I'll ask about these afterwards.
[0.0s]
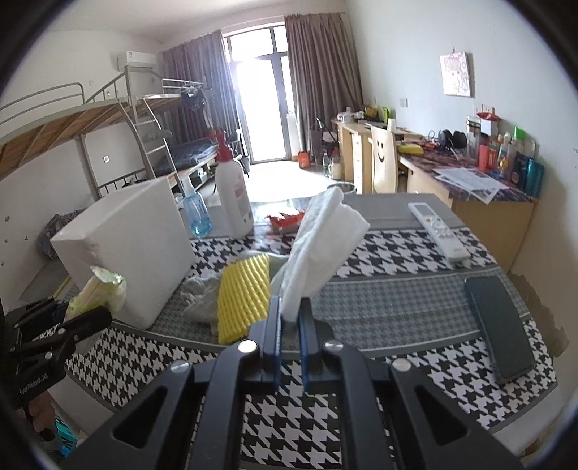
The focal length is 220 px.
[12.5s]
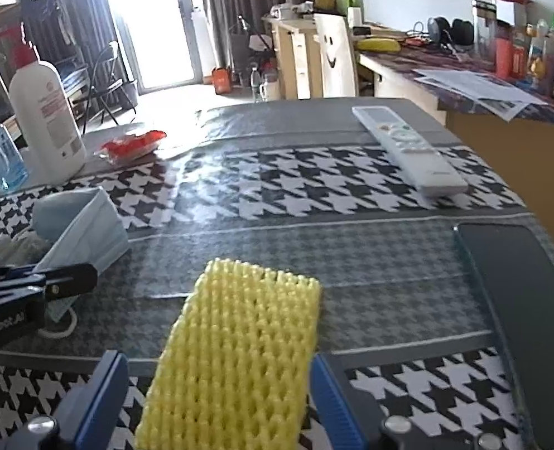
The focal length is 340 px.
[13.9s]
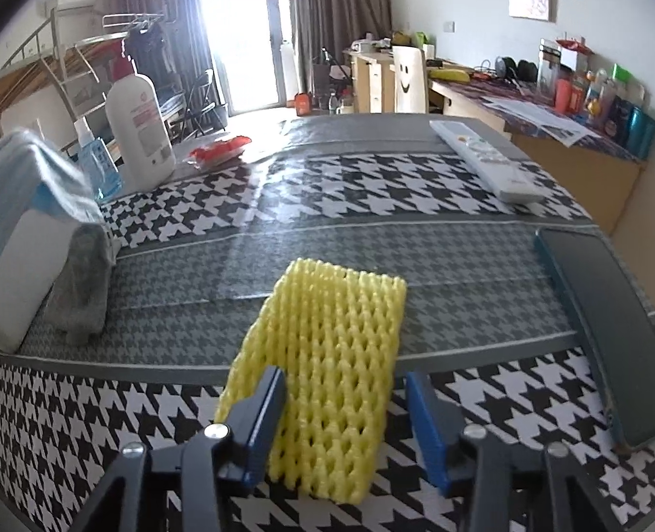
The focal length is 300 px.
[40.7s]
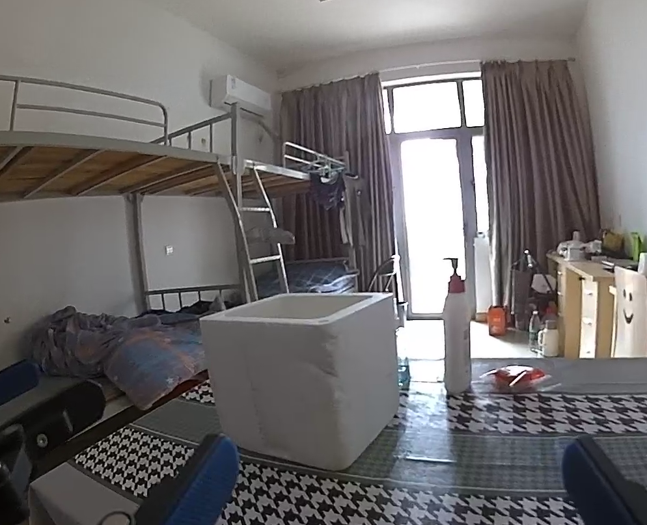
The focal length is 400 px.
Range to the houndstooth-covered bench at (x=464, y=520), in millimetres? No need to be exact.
267 millimetres
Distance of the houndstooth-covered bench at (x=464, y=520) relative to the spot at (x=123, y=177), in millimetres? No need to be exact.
2465 millimetres
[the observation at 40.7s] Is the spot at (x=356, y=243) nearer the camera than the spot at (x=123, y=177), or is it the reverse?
The spot at (x=123, y=177)
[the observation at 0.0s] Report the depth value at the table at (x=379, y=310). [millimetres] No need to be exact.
248 millimetres
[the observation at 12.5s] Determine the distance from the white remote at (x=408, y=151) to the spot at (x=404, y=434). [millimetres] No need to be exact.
271 millimetres
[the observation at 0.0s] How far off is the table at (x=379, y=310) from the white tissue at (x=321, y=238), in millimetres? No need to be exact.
166 millimetres
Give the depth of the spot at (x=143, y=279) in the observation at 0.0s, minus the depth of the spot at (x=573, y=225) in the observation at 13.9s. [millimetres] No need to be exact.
50 millimetres
